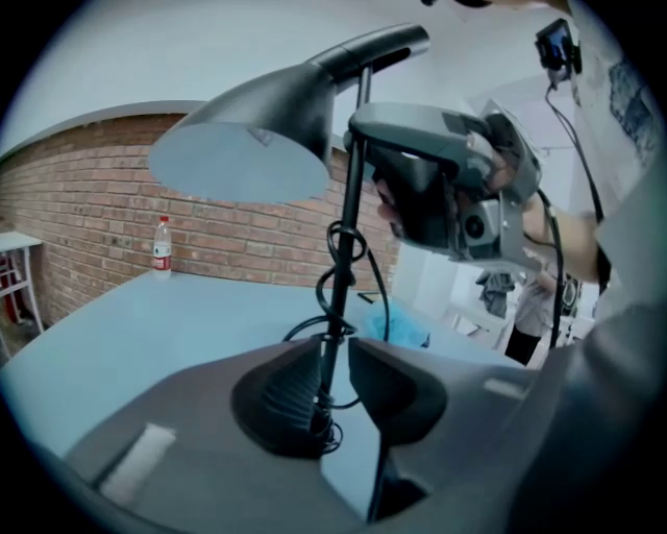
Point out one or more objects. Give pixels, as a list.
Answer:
- table lamp [250, 125]
- black cable [361, 243]

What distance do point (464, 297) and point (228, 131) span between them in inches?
57.30

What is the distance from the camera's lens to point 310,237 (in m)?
0.708

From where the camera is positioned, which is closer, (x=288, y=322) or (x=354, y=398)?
(x=354, y=398)

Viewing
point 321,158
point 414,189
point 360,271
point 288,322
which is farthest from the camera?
point 360,271

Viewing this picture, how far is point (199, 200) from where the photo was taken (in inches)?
19.42

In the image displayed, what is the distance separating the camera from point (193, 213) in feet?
1.618

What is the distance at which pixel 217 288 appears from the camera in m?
0.500

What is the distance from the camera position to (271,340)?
329 mm

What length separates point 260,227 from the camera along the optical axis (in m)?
0.617

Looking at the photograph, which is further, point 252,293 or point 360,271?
point 360,271

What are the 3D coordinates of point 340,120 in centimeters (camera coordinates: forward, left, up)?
(51.2, -2.4, 58.8)

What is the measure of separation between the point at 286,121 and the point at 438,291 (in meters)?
1.096

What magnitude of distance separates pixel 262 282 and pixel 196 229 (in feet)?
1.177

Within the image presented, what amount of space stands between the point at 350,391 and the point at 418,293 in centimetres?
72.0

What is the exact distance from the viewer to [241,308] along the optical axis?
0.428m

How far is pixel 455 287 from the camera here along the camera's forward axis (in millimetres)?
1056

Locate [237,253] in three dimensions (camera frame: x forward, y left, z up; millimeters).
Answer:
(601, 410, 41)
